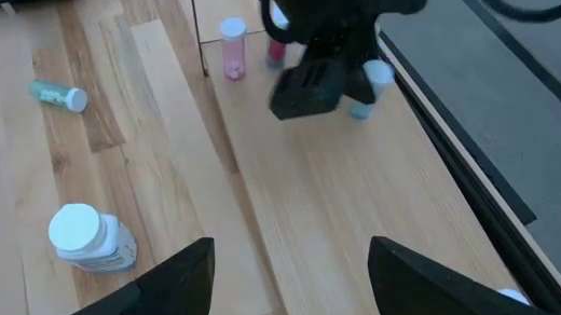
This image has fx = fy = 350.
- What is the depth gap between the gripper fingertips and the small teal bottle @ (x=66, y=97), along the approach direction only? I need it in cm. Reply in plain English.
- The remaining forward travel before the fingers are even with the small teal bottle @ (x=66, y=97) is 31.6 cm.
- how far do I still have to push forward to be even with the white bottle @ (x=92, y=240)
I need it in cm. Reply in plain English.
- Measured along the approach axis, the fingertips are short of the white bottle @ (x=92, y=240) by 14.4 cm.
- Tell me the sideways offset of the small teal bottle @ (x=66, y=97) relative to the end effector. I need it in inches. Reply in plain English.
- The TCP must translate sideways to align with the small teal bottle @ (x=66, y=97), by 9.3 in left.
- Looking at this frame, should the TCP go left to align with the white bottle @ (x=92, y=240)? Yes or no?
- yes
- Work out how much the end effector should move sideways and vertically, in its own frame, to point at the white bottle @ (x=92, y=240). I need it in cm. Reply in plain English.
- Aligning the claw with the white bottle @ (x=92, y=240) in the tool frame takes 14.3 cm left and 7.3 cm down.
